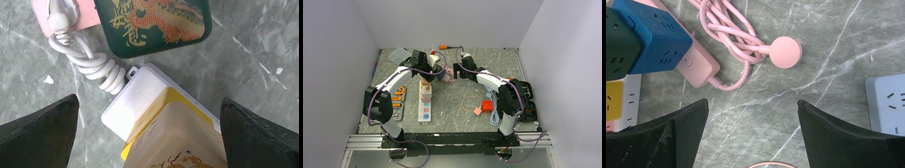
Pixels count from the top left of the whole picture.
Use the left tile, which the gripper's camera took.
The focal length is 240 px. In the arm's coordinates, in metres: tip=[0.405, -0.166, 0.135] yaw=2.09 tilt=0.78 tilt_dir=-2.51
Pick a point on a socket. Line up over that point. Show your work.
Socket: at (138, 98)
Where the gripper would land: (161, 81)
Offset right in the image ≈ -0.021 m
Offset up in the image ≈ -0.015 m
Image right, in the arm's axes = (cos(yaw), sin(yaw)) = (cos(2.09), sin(2.09)) = (-0.496, 0.868)
Image up, in the arm's axes = (-sin(yaw), cos(yaw)) = (-0.868, -0.496)
Move = offset right · image right + offset up · image up = -0.021 · (-0.496, 0.868) + (-0.015) · (-0.868, -0.496) = (0.023, -0.011) m
Target = tip + move = (0.405, -0.166) + (0.023, -0.011) = (0.428, -0.177) m
Length of the move = √(0.023² + (-0.011)²) = 0.025 m
Lined up already (within 0.02 m)? 0.025 ≥ 0.02, so no
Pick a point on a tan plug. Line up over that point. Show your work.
Tan plug: at (180, 160)
Where the gripper would land: (161, 81)
Offset right in the image ≈ 0.020 m
Offset up in the image ≈ -0.026 m
Image right, in the arm's axes = (cos(yaw), sin(yaw)) = (cos(2.09), sin(2.09)) = (-0.496, 0.868)
Image up, in the arm's axes = (-sin(yaw), cos(yaw)) = (-0.868, -0.496)
Move = offset right · image right + offset up · image up = 0.020 · (-0.496, 0.868) + (-0.026) · (-0.868, -0.496) = (0.013, 0.030) m
Target = tip + move = (0.405, -0.166) + (0.013, 0.030) = (0.418, -0.136) m
Length of the move = √(0.013² + 0.030²) = 0.033 m
Lined up already (within 0.02 m)? 0.033 ≥ 0.02, so no
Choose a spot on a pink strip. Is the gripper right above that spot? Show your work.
Pink strip: at (88, 13)
Where the gripper would land: (161, 81)
Offset right in the image ≈ -0.074 m
Offset up in the image ≈ 0.064 m
Image right, in the arm's axes = (cos(yaw), sin(yaw)) = (cos(2.09), sin(2.09)) = (-0.496, 0.868)
Image up, in the arm's axes = (-sin(yaw), cos(yaw)) = (-0.868, -0.496)
Move = offset right · image right + offset up · image up = -0.074 · (-0.496, 0.868) + 0.064 · (-0.868, -0.496) = (-0.019, -0.096) m
Target = tip + move = (0.405, -0.166) + (-0.019, -0.096) = (0.386, -0.262) m
Length of the move = √((-0.019)² + (-0.096)²) = 0.098 m
Lined up (within 0.02 m)? 0.098 ≥ 0.02, so no
